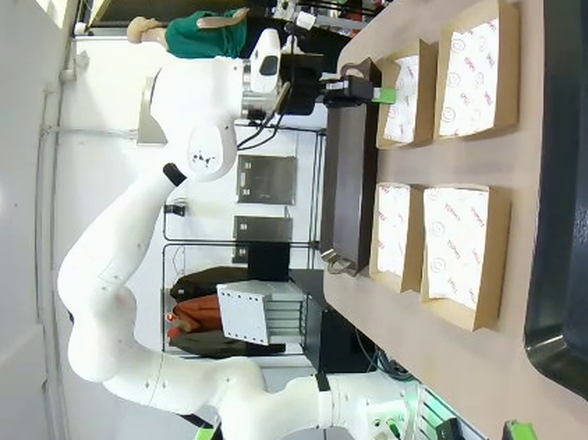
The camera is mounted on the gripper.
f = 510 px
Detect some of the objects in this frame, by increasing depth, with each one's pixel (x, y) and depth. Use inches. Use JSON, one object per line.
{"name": "cardboard box", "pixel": [485, 309], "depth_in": 19.5}
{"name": "cardboard box", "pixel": [427, 53], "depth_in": 24.2}
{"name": "cardboard box", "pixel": [411, 276], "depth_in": 26.6}
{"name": "dark brown tray", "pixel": [350, 176], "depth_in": 38.1}
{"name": "orange jacket", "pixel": [201, 313], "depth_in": 158.0}

